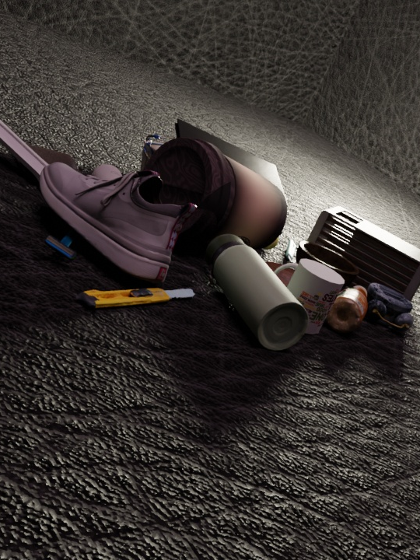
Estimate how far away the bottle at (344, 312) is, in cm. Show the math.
Edge pixels: (362, 286), (337, 332)
Actual size parallel to the image plane ≈ 8.7 cm
Apparent size = √((362 - 337)² + (332 - 286)²) = 52 px
Focal length ≈ 710 px
Depth = focal length × actual size / apparent size = 710 × 8.7 / 52 = 118.8 cm
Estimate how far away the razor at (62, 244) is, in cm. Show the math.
Edge pixels: (45, 241), (72, 241)
Actual size parallel to the image plane ≈ 3.7 cm
Apparent size = 72 - 45 = 27 px
Depth = focal length × actual size / apparent size = 710 × 3.7 / 27 = 97.3 cm
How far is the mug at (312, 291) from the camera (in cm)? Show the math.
Edge pixels: (337, 273), (305, 333)
Actual size parallel to the image plane ≈ 10.4 cm
Apparent size = √((337 - 305)² + (333 - 273)²) = 68 px
Depth = focal length × actual size / apparent size = 710 × 10.4 / 68 = 108.6 cm
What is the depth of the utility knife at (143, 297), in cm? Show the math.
Edge pixels: (78, 299), (195, 294)
Actual size parallel to the image plane ≈ 14.9 cm
Apparent size = √((195 - 78)² + (299 - 294)²) = 117 px
Depth = focal length × actual size / apparent size = 710 × 14.9 / 117 = 90.4 cm
